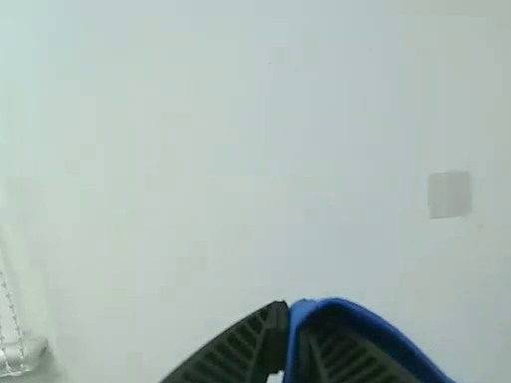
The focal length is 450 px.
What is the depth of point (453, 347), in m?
0.62
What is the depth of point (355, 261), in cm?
59.4
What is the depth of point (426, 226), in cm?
59.4
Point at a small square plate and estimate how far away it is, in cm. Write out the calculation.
Position in the image: (448, 194)
Endpoints: (450, 171), (450, 217)
Span in the image = 217 - 171 = 46 px
True span ≈ 6.1 cm
Depth = focal length * true span / span in the image = 450 * 6.1 / 46 = 59.7 cm
